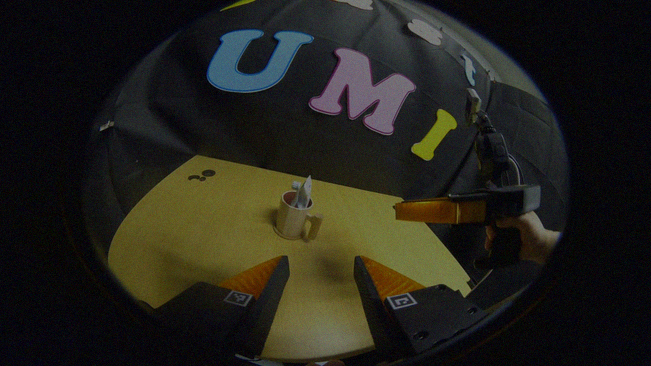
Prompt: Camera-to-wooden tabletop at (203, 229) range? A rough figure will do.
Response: 29 centimetres

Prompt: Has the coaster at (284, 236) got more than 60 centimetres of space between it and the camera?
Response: no

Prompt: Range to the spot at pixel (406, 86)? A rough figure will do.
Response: 46 centimetres

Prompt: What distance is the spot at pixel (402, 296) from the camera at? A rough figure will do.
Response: 7 centimetres

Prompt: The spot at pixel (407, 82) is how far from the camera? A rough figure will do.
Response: 45 centimetres

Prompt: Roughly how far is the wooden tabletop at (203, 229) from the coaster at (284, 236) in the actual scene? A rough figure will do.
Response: 20 centimetres

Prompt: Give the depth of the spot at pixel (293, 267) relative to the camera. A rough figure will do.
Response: 30 centimetres

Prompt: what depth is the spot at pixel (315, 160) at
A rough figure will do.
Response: 66 centimetres

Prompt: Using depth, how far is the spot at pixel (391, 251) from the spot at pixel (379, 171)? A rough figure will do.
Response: 43 centimetres

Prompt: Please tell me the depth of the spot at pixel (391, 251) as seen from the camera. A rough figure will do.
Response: 45 centimetres

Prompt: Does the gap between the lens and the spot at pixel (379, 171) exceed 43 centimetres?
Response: yes

